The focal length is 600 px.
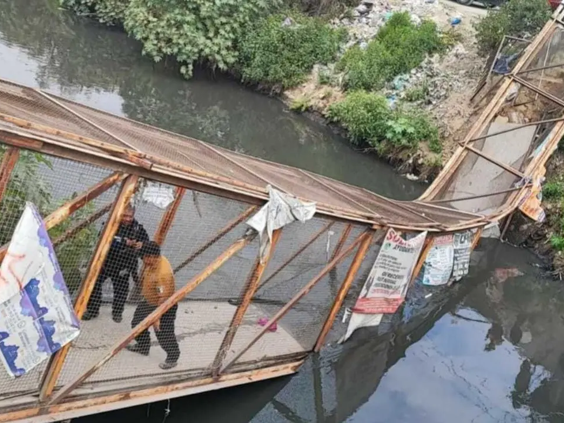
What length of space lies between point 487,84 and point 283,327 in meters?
10.1

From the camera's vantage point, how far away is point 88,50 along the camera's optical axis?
65.3 ft

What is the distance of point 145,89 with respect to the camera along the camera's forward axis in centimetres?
1732

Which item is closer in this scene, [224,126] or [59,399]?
[59,399]

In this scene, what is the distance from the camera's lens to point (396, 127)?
14.4m

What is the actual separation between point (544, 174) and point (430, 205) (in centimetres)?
458

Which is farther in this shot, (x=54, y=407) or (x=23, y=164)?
(x=23, y=164)

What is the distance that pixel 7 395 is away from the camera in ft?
13.7

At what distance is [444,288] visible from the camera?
9938 mm

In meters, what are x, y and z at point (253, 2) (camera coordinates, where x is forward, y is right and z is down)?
(17.71, -0.85, -6.17)

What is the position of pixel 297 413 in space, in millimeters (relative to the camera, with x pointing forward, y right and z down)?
(6434, 165, 2157)

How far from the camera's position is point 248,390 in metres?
6.34

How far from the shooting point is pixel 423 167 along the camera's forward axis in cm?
1440

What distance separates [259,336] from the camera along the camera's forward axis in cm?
594

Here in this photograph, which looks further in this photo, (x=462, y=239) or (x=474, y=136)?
(x=474, y=136)

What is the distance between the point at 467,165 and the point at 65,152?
9.35 meters

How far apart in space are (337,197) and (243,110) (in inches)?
438

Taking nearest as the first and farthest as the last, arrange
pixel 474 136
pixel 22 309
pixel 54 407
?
pixel 22 309 → pixel 54 407 → pixel 474 136

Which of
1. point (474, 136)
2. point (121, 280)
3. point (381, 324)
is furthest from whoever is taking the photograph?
point (474, 136)

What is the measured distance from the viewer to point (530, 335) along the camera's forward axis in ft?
31.2

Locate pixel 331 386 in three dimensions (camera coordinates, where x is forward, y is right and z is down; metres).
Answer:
(6.99, 0.57, 2.03)

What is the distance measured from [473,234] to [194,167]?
5852 mm

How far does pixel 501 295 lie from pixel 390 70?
824cm
